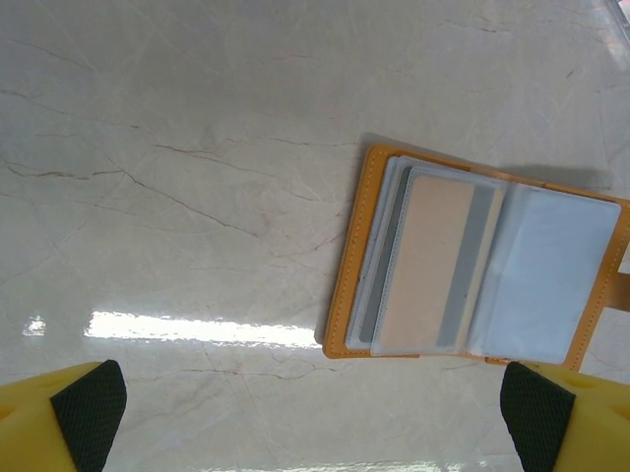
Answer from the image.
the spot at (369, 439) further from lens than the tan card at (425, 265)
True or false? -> True
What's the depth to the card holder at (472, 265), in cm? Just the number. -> 19.6
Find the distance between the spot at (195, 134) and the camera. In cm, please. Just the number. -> 15.1
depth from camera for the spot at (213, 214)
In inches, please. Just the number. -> 6.3
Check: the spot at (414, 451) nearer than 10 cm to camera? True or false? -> False
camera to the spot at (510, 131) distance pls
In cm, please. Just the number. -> 19.5
